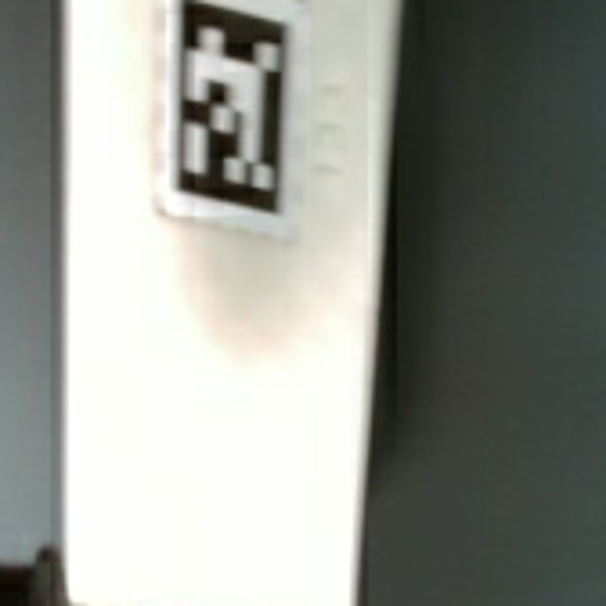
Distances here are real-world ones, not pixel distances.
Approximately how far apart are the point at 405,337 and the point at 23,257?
95 mm

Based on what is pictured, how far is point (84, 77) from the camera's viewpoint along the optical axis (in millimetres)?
105

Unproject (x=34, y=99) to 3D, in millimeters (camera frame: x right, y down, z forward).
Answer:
(-63, -27, 136)

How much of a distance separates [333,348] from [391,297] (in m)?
0.034

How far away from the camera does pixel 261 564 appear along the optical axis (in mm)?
119

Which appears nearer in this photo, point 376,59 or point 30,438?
point 376,59

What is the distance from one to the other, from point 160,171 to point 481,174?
77mm

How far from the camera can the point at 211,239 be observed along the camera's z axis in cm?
11.0

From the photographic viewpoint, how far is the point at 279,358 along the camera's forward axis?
0.373 ft

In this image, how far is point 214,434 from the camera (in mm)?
116

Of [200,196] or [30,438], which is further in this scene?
[30,438]

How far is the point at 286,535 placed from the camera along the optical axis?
0.119 meters

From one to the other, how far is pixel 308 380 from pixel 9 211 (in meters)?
0.080

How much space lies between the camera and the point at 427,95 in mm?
136

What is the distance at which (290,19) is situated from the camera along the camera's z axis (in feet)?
0.342

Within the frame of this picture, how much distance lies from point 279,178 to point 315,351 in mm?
21

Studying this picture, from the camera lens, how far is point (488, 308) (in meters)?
0.143

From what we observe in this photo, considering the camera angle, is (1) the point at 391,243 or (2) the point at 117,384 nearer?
(2) the point at 117,384

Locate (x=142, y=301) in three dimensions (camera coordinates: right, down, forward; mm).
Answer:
(-31, 0, 112)

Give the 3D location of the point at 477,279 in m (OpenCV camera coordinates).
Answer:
(0.044, -0.003, 0.142)

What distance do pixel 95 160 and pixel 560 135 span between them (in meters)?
0.105
